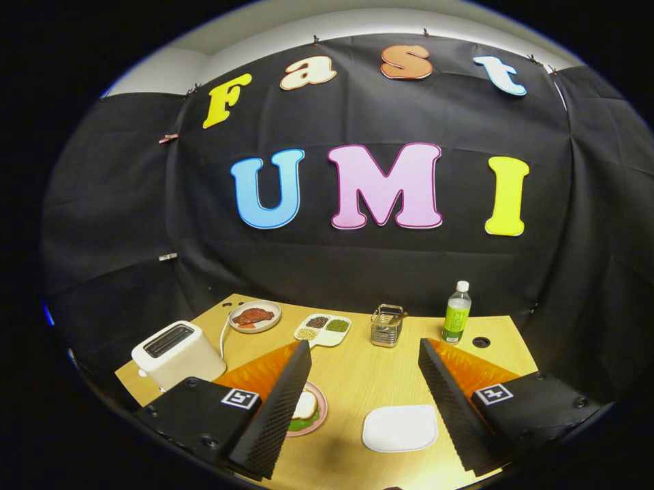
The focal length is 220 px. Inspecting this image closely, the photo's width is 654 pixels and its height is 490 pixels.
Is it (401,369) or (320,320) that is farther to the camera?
(320,320)

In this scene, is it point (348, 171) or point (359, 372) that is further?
point (348, 171)

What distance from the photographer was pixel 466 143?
54.1 centimetres

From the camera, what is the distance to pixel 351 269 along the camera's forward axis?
77.7 centimetres

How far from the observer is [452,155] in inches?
22.41

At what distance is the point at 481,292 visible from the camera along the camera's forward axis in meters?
0.651

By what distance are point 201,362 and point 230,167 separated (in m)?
0.825

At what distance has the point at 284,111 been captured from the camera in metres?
0.706

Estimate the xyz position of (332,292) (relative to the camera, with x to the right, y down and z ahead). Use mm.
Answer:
(19, 204, 827)

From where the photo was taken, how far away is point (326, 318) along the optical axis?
715 mm

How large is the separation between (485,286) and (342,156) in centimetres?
72.6

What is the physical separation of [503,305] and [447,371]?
0.845 meters

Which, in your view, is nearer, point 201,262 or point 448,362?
point 448,362

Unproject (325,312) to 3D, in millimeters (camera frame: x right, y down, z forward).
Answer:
(-12, 279, 784)

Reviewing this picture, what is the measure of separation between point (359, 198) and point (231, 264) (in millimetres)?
669

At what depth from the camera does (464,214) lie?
0.607m

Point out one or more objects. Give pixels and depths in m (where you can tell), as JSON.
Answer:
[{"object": "pink plate", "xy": [321, 406], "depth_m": 0.337}, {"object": "white tray", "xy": [398, 429]}, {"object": "small wire basket", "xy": [387, 327]}, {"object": "wooden table", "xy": [360, 381], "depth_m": 0.422}, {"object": "green bottle", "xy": [456, 315], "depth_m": 0.455}]

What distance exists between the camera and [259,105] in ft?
2.412
